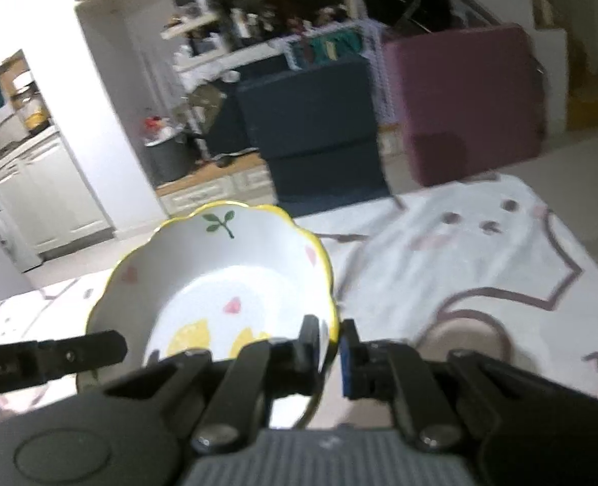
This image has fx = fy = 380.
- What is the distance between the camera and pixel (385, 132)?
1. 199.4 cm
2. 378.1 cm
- 1.
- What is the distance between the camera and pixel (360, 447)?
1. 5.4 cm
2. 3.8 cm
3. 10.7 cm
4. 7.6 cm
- 1.
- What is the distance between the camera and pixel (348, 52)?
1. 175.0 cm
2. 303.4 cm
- 1.
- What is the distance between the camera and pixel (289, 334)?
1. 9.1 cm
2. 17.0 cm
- 2.
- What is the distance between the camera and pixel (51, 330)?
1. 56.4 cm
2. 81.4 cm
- 1.
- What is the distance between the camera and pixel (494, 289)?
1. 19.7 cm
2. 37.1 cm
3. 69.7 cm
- 2.
